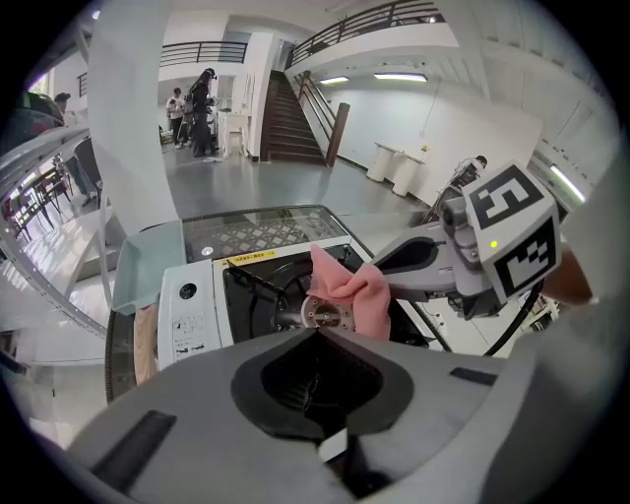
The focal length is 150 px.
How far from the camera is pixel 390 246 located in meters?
0.177

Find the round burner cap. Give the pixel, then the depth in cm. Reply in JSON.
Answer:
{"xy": [322, 314], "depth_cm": 17.2}

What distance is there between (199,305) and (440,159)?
335.7 centimetres

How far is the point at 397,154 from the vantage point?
7.643 feet

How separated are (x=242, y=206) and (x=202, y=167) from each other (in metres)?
1.460

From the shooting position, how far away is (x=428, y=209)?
2192mm

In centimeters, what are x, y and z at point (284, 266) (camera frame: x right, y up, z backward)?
(-4.3, -2.1, -20.4)

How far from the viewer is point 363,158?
10.066ft

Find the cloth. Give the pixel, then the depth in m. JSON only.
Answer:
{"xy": [349, 290], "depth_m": 0.158}

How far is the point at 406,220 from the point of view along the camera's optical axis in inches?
77.49

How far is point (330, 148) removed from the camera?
254.3cm

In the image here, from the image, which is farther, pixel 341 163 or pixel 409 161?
pixel 341 163

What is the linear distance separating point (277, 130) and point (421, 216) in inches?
121.61

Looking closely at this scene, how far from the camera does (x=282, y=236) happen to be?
15.57 inches

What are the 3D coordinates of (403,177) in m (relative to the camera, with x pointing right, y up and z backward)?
(1.601, 1.353, -2.302)

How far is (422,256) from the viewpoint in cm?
14.9

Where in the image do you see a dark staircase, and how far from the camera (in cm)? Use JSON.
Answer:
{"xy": [290, 123], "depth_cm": 252.9}

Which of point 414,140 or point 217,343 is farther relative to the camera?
point 414,140

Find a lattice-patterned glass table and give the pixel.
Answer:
[261,237]

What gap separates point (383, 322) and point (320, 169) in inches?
110.75

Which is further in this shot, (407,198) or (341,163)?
(341,163)
